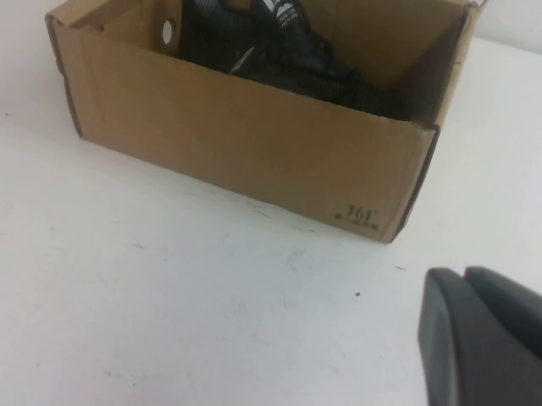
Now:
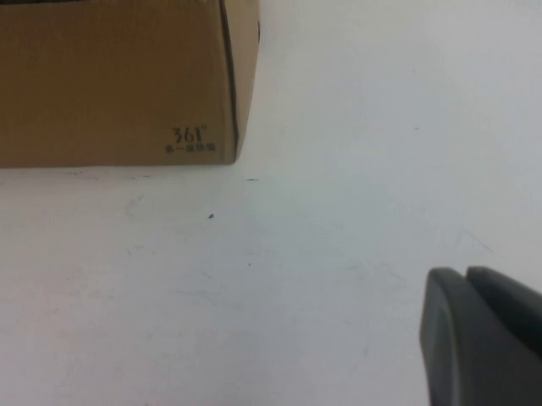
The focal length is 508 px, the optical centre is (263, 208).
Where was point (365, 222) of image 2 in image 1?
hidden
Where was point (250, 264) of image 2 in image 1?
[380, 356]
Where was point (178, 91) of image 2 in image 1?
[366, 182]
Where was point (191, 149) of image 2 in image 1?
[357, 223]
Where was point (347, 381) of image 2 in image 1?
out of view
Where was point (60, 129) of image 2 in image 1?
[257, 171]
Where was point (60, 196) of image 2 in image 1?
[240, 226]
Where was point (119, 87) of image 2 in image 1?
[319, 163]
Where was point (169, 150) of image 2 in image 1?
[338, 216]
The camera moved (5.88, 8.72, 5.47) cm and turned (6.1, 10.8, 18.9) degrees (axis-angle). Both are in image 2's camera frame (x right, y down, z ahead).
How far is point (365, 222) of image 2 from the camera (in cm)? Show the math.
Same point in image 1: hidden, so can't triangulate
Depth ~ 32.7 cm
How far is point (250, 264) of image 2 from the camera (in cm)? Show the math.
Same point in image 1: (380, 356)
Lens distortion: small
Without the rotation = (380, 356) rotated by (-6.1, -10.8, -18.9) degrees = (336, 379)
Shift in y = 379 - 264 = 115 px
Pixels from centre = 379 - 208 = 171 px
Depth = (focal length * move down - pixels from centre * move ahead) / shift = (508 * 8.72 - 171 * 5.47) / 115 = (4429.76 - 935.37) / 115 = 3494.39 / 115 = 30.4 cm
